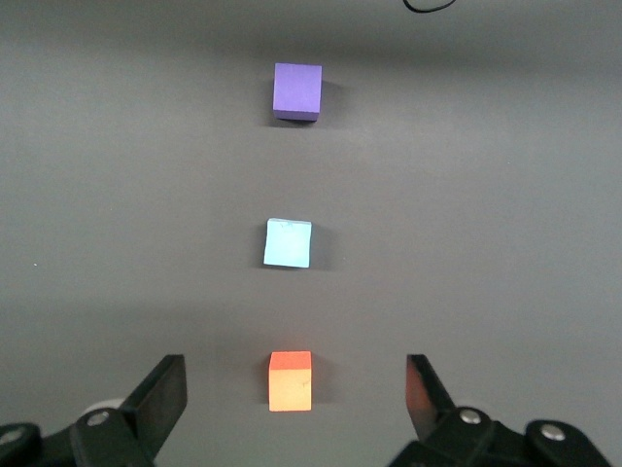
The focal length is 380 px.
Teleop here, how wide is the purple block at [298, 89] so I can set the jaws?
=> 0.063 m.
check: width of the orange block at [290, 380] < 0.1 m?
=> Yes.
Where along the depth axis is the blue block at [288, 243], counting from the camera?
=> 0.533 m.
distance camera the purple block at [298, 89]
=> 0.498 m.
